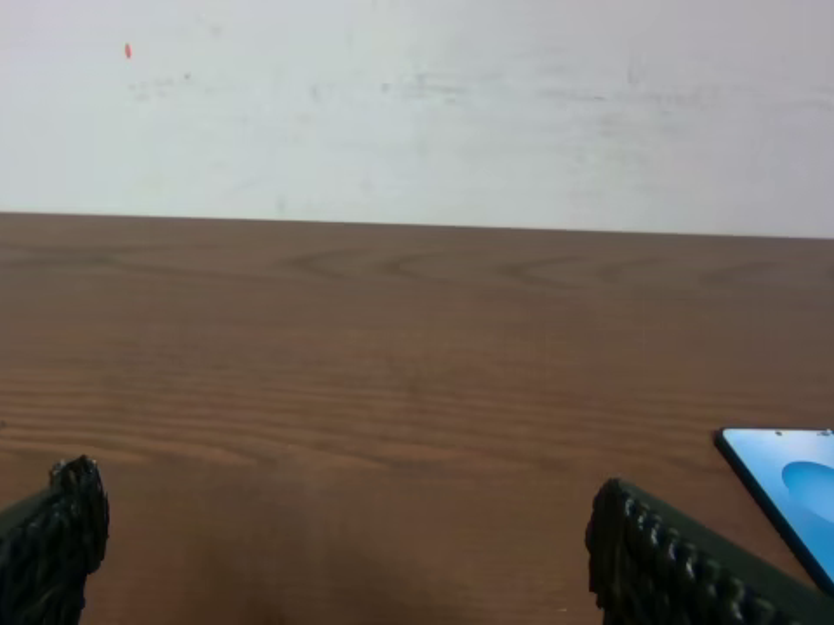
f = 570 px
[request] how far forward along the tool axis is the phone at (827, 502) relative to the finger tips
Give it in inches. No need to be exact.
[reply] The fingertips would come level with the phone at (827, 502) after a forward move of 6 inches.
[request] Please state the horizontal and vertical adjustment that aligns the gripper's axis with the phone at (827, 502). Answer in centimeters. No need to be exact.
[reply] In the end effector's frame, pointing the fingers straight at the phone at (827, 502) calls for a shift of 25 centimeters right and 15 centimeters down.
